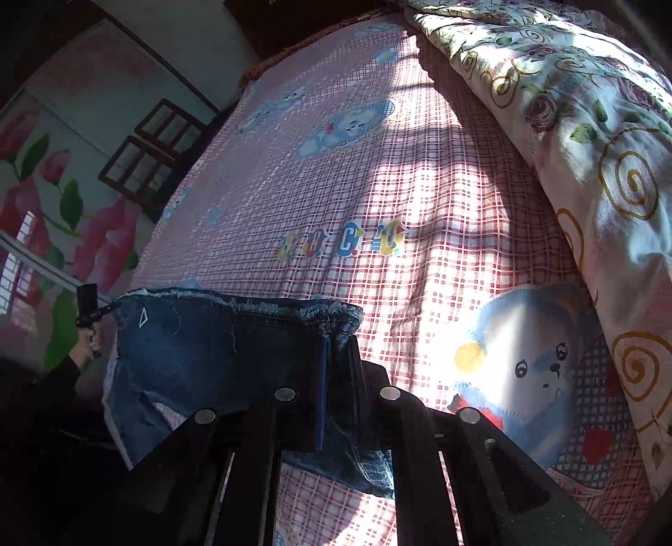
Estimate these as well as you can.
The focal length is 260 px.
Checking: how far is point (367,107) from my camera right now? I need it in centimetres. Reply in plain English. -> The estimated depth of point (367,107) from the camera is 38.7 centimetres.
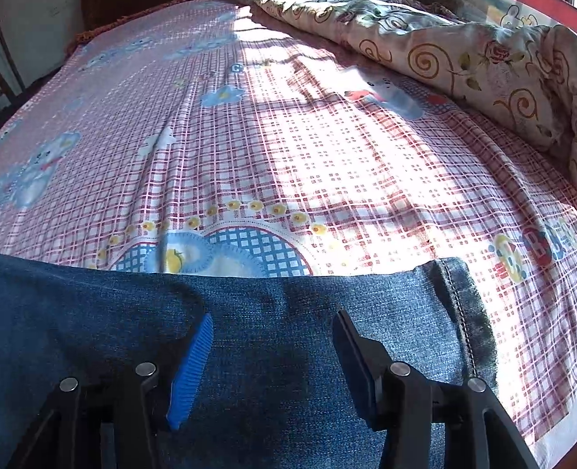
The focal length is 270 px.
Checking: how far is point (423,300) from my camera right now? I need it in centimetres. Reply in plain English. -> The estimated depth of point (423,300) from the camera is 13.7 centimetres.
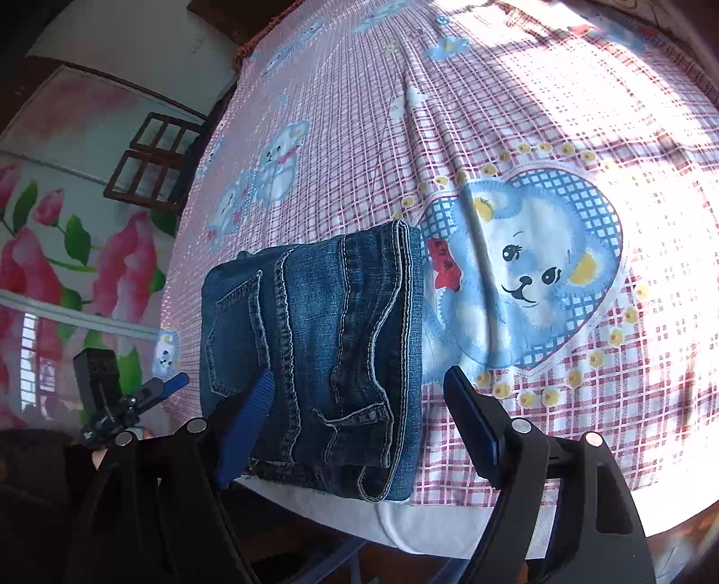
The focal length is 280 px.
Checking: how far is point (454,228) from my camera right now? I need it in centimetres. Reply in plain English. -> The estimated depth of point (454,228) from the camera is 17.5 centimetres.
